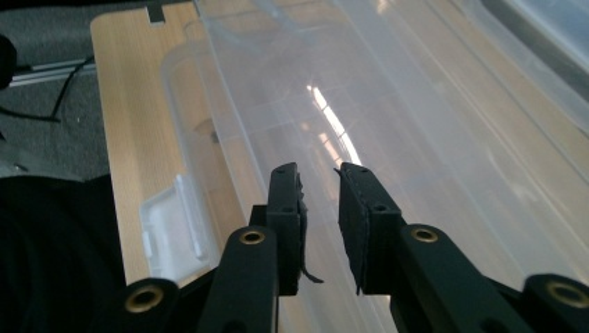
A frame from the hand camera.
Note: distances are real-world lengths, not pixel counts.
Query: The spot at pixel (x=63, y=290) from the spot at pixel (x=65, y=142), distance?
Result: About 978 mm.
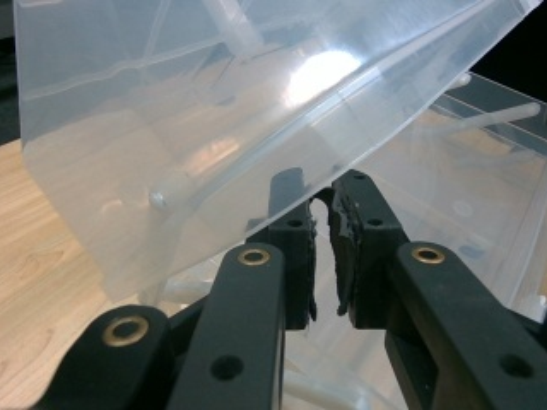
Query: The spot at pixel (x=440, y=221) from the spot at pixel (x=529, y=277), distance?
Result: About 105 mm.
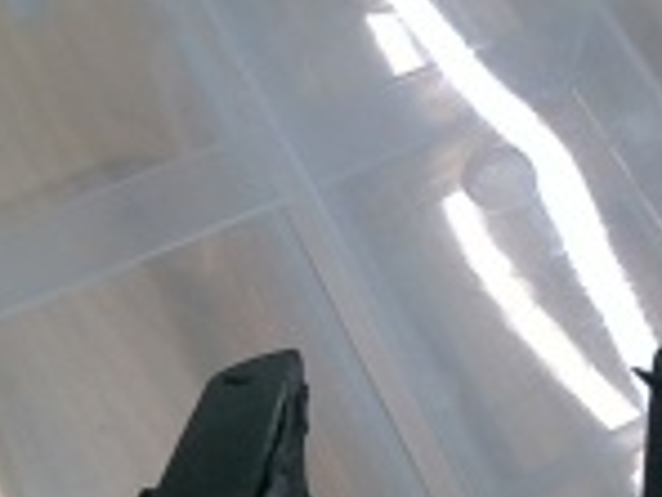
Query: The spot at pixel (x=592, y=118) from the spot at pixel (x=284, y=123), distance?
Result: About 116 mm.
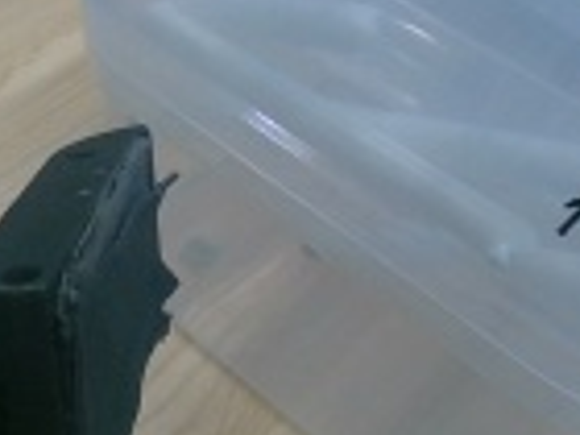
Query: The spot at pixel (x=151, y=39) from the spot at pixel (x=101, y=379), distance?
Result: About 146 mm.
